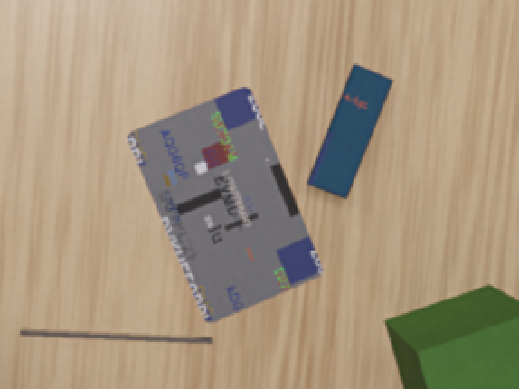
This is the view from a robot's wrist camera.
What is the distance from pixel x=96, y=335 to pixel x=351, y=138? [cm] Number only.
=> 13.1
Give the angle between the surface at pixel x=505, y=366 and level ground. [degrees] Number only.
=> 0
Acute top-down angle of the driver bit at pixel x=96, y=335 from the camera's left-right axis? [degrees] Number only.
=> 5
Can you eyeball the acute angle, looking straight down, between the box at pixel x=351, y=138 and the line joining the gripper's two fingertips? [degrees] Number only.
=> 67
